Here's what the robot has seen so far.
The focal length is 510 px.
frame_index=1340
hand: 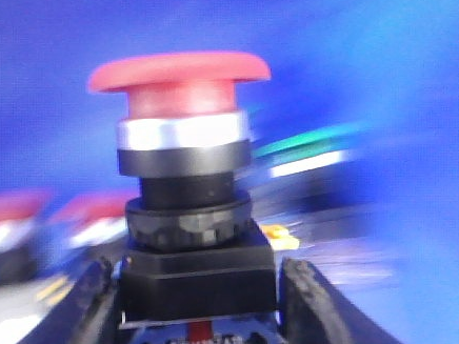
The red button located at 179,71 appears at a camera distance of 0.10 metres.
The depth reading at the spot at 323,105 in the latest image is 0.27 metres.
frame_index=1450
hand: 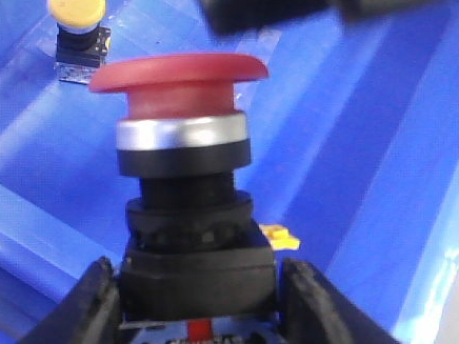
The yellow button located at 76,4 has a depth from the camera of 0.34 metres.
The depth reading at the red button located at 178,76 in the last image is 0.10 metres.
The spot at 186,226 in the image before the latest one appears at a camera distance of 0.10 metres.
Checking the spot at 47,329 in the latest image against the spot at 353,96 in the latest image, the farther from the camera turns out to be the spot at 353,96 in the latest image.
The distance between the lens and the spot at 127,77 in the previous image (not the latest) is 0.10 metres.
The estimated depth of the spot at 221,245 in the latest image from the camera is 0.11 metres.
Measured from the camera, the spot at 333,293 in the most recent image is 0.10 metres away.
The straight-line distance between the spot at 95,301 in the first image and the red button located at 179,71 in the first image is 0.05 metres.
